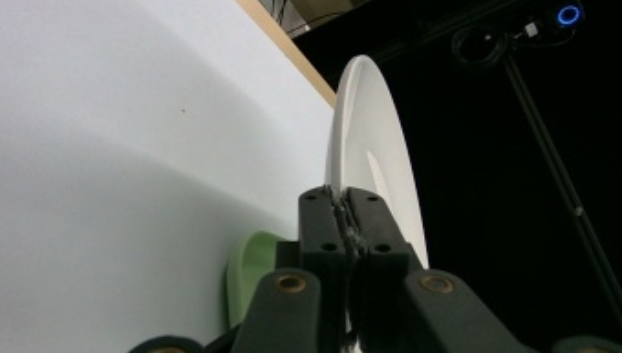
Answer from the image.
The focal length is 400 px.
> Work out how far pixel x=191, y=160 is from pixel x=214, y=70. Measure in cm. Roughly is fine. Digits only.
9
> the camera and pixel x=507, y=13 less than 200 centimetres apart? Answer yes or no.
yes
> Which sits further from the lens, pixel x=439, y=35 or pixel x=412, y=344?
pixel x=439, y=35
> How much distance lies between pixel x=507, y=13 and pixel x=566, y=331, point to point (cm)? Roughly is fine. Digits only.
88
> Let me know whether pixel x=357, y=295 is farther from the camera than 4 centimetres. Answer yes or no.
yes
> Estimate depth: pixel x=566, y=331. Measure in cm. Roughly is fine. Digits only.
109
